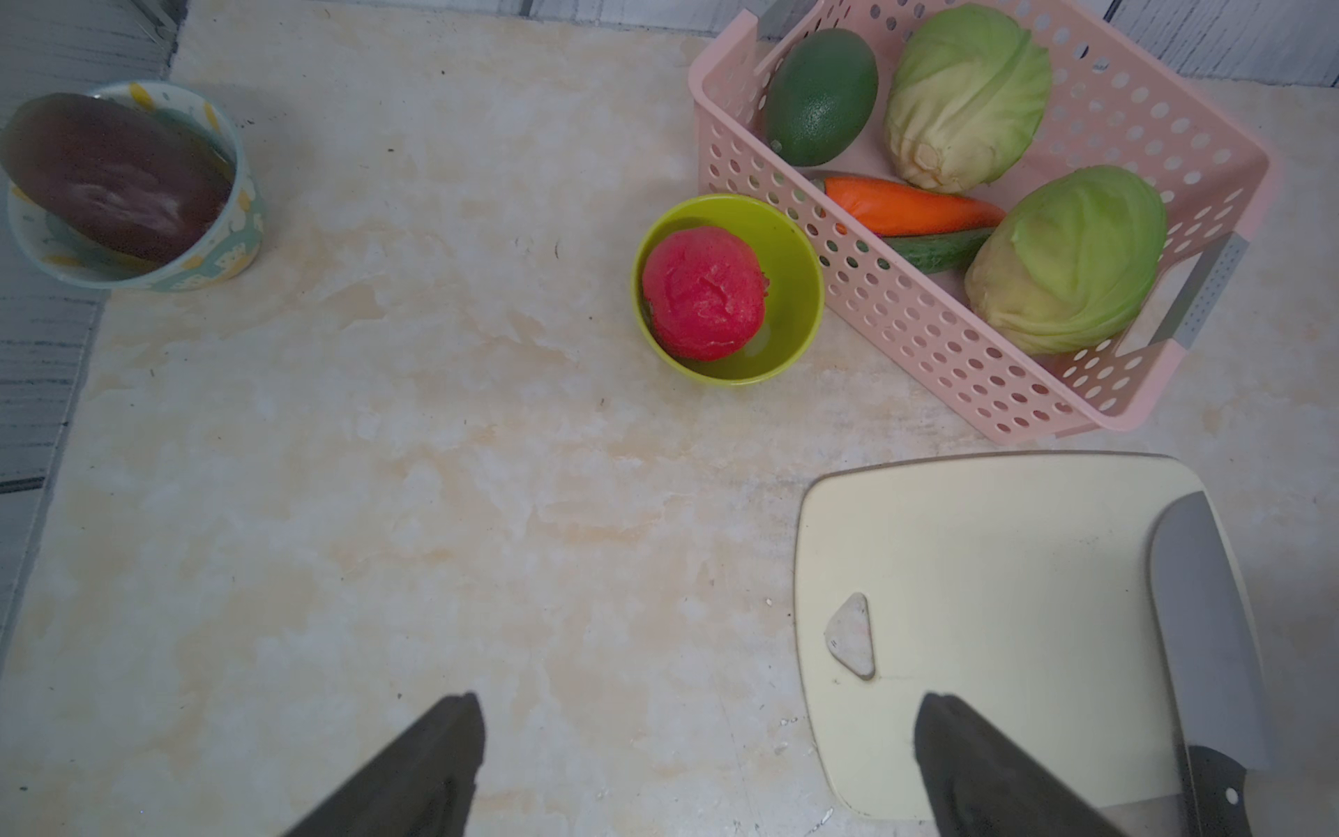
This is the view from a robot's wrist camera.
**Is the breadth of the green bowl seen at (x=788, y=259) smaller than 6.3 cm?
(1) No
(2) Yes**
(1)

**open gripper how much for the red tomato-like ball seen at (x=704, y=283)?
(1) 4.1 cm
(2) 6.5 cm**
(2)

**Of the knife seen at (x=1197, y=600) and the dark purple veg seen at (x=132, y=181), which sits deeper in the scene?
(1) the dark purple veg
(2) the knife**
(2)

